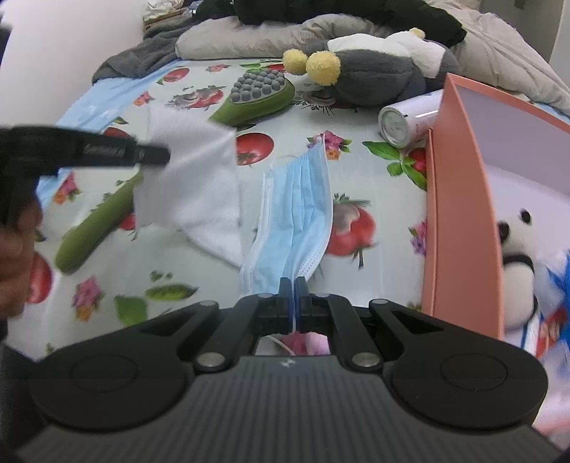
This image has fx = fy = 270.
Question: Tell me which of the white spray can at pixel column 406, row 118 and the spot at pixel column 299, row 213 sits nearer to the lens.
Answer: The spot at pixel column 299, row 213

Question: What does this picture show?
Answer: A black-mounted gripper with pale fingers reaches over a table with a fruit-patterned cloth, with soft toys, a pale cylinder and a reddish box around it.

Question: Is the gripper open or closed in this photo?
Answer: The gripper is open.

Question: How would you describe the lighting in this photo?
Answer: Bright, soft indoor light.

